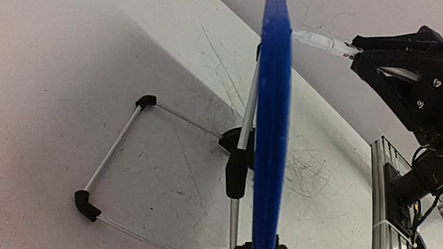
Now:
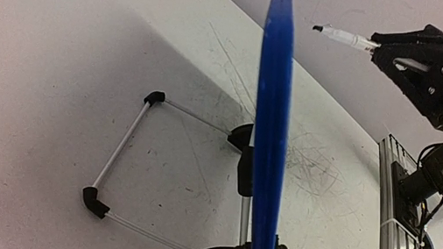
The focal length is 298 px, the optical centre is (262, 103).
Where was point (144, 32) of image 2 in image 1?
[135, 35]
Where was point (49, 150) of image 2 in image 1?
[41, 154]
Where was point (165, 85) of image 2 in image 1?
[157, 88]
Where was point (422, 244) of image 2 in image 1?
[415, 245]
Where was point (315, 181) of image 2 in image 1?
[307, 184]
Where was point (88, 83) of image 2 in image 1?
[80, 87]
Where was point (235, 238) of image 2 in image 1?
[226, 241]
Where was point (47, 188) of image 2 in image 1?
[40, 191]
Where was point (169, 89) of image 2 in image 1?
[160, 93]
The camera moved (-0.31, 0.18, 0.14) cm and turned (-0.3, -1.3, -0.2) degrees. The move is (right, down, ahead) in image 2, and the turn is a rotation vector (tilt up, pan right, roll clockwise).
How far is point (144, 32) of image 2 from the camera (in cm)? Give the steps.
Match in image 1: (135, 35)
Lens distortion: too large to triangulate
Estimated depth ≈ 38.1 cm
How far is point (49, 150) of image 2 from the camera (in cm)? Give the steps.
Match in image 1: (41, 154)
Lens distortion: too large to triangulate
Estimated depth ≈ 19.3 cm
